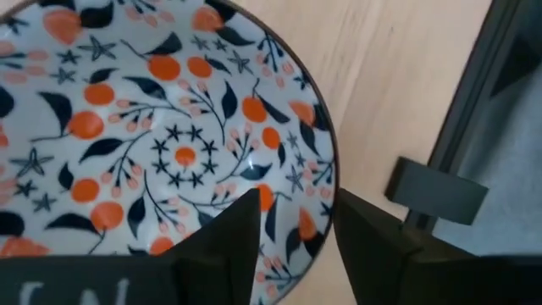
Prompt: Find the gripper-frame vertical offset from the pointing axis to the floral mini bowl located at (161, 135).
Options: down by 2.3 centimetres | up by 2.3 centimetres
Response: up by 2.3 centimetres

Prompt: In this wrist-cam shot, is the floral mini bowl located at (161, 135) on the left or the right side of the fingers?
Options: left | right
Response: left

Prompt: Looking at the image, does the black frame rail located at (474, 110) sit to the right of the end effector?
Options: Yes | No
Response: Yes

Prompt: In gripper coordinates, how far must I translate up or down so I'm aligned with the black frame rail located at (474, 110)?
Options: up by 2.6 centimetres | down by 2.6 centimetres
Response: up by 2.6 centimetres

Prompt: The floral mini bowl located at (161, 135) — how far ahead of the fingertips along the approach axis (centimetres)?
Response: 1.7 centimetres

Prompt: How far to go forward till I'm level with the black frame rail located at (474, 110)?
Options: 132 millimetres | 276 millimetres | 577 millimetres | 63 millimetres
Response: 63 millimetres

